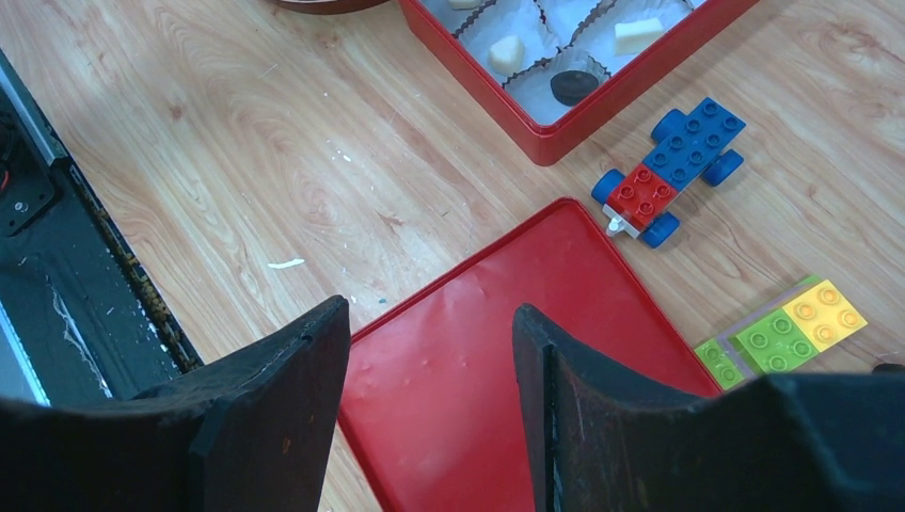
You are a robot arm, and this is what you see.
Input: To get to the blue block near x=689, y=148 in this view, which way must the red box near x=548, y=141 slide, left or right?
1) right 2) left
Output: 1
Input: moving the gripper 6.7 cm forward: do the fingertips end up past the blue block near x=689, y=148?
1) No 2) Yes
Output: 1
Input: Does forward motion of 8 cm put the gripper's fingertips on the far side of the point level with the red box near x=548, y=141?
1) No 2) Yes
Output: 1
